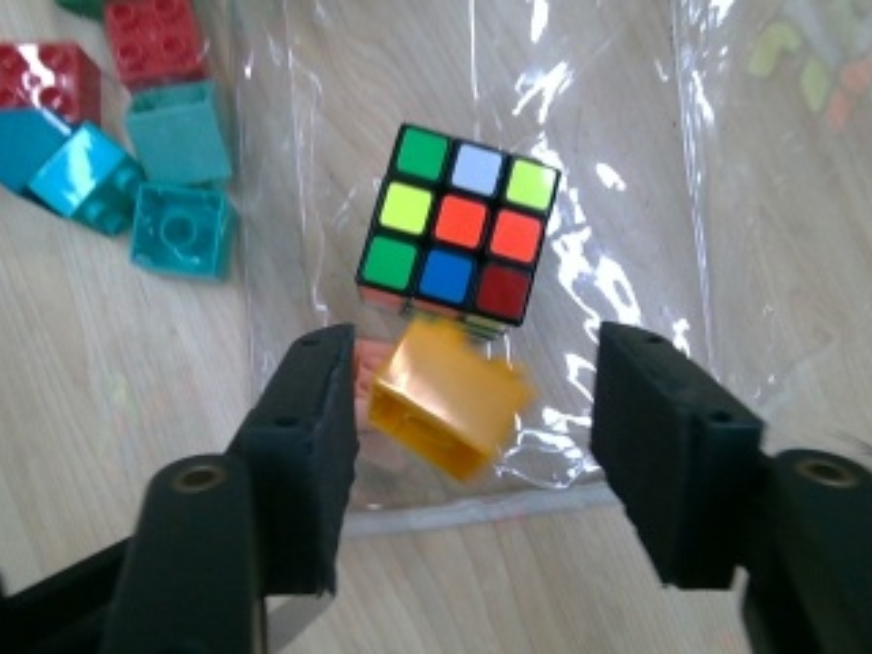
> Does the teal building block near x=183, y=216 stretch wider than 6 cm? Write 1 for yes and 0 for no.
0
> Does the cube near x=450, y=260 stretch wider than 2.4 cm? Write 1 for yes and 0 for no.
1
